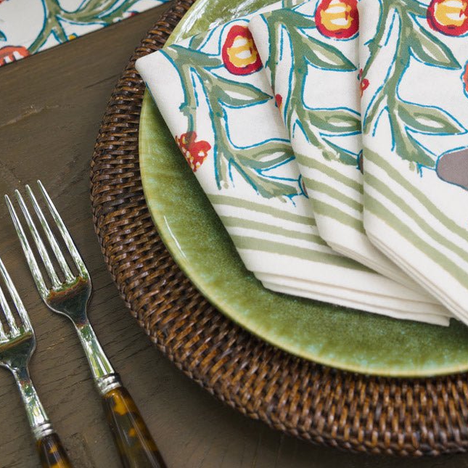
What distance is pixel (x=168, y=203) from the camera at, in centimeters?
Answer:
56.8cm
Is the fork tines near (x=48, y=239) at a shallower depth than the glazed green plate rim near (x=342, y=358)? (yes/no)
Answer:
No
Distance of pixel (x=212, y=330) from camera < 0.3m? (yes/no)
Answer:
No
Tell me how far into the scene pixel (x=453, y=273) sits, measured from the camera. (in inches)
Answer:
20.3in
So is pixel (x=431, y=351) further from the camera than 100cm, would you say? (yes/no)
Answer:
No
